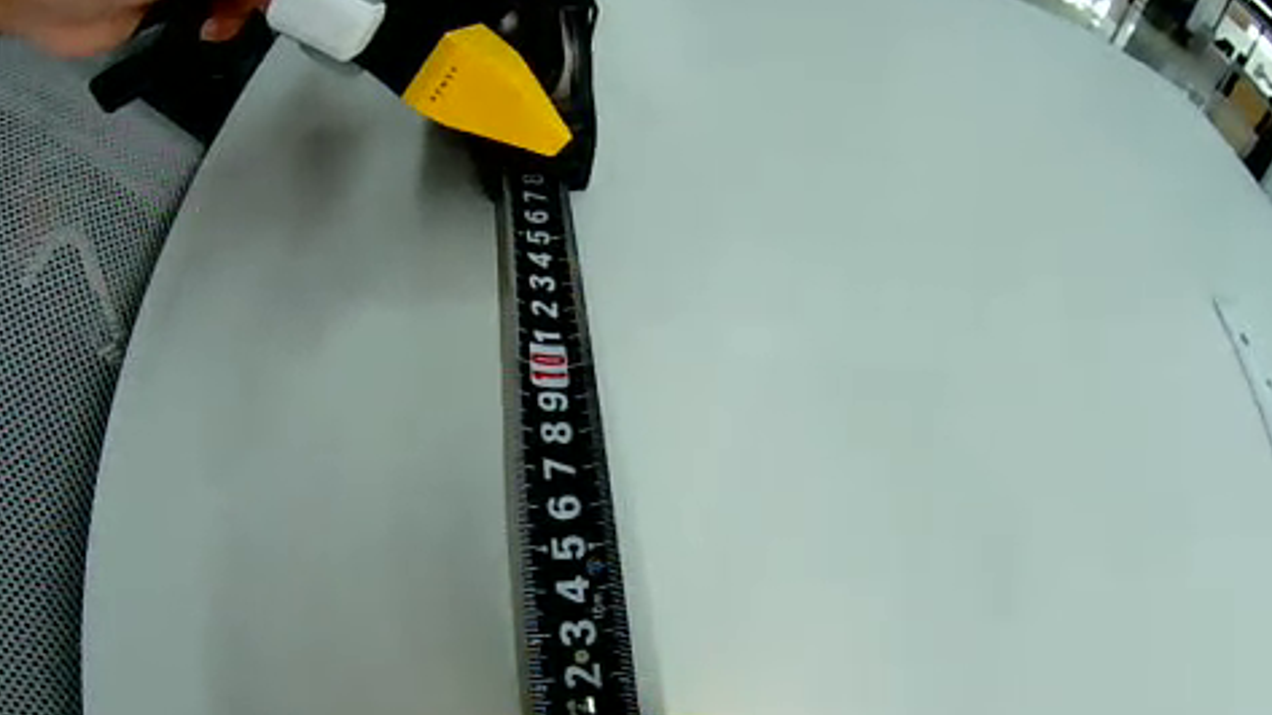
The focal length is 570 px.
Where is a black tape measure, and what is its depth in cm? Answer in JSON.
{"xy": [579, 673], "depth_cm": 11.1}
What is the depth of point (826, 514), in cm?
14.2
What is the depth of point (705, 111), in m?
0.203
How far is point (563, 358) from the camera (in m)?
0.144
